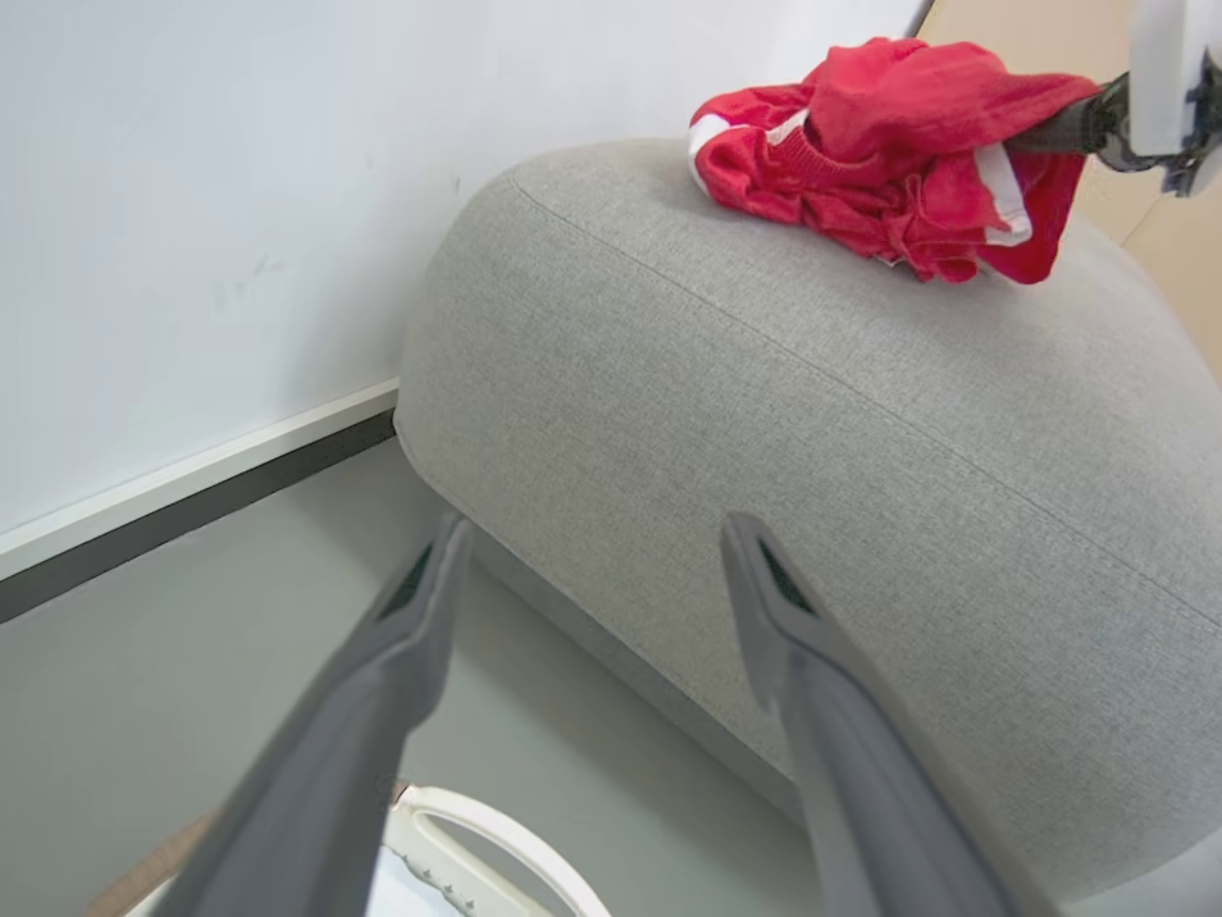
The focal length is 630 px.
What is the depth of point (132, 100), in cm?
31.4
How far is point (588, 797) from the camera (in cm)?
45.4
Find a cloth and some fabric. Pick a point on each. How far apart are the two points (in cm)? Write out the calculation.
Cloth: at (855, 153), depth: about 33.7 cm
Fabric: at (678, 368), depth: about 33.9 cm
Offset in the image plane: about 15.3 cm
Depth offset = 33.9 - 33.7 = 0.2 cm
Straight-line distance = sqrt(offset in the image plane^2 + depth offset^2) = sqrt(15.3^2 + 0.2^2) = 15.3 cm
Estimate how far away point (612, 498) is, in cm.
38.0
